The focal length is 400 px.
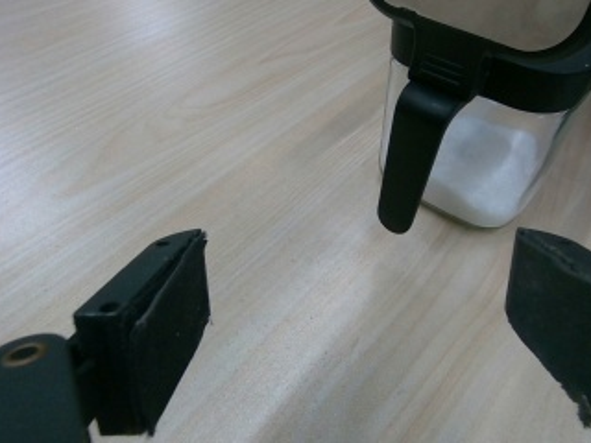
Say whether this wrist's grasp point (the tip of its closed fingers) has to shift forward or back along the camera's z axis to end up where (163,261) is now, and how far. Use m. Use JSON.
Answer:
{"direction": "back", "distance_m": 0.033}

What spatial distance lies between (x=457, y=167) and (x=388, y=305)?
6.4cm

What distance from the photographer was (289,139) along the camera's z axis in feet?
0.761

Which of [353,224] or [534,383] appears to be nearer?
[534,383]

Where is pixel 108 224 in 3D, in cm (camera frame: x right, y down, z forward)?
(-8.9, 0.1, 19.9)

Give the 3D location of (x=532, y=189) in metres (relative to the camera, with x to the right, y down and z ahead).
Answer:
(0.104, -0.014, 0.168)

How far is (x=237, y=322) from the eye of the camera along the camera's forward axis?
161 millimetres

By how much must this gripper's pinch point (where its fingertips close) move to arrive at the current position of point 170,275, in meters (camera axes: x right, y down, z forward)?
(-0.042, 0.003, -0.034)

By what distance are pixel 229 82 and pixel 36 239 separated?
5.92 inches

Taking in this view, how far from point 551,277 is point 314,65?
0.243 meters

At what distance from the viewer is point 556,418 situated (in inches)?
5.05

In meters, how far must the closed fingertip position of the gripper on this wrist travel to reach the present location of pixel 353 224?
0.077

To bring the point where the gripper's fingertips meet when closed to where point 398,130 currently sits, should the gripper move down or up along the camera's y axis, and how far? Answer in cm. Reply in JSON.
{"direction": "up", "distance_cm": 3.9}

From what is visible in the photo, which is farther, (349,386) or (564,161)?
(564,161)

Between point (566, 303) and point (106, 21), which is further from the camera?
point (106, 21)

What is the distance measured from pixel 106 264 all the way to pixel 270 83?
157mm

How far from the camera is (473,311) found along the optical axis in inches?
6.13

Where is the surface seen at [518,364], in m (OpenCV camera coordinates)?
(0.082, 0.053, 0.141)

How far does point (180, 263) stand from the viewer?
0.082 m

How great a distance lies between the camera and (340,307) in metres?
0.162

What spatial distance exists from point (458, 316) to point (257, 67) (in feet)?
0.713

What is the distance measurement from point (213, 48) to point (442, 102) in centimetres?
22.9

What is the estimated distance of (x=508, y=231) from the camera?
0.180m

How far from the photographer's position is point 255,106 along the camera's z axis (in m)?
0.255

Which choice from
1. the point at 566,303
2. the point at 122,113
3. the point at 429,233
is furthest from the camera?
the point at 122,113

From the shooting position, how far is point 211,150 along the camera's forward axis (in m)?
0.229

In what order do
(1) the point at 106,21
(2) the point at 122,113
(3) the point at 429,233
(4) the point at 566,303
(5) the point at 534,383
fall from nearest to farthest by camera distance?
(4) the point at 566,303 → (5) the point at 534,383 → (3) the point at 429,233 → (2) the point at 122,113 → (1) the point at 106,21
